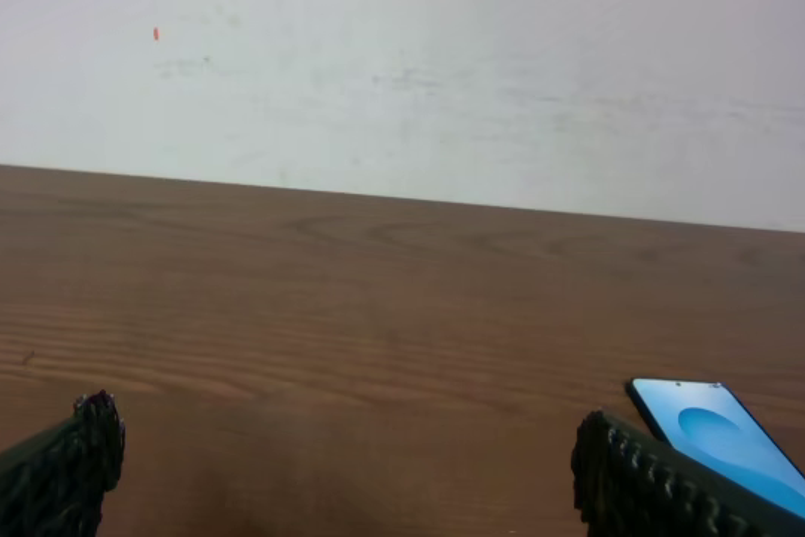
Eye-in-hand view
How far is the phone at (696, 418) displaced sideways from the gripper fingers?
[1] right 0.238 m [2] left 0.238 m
1
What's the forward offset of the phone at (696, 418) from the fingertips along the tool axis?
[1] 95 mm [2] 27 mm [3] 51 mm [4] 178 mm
4
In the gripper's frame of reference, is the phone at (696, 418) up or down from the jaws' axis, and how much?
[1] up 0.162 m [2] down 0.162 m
2
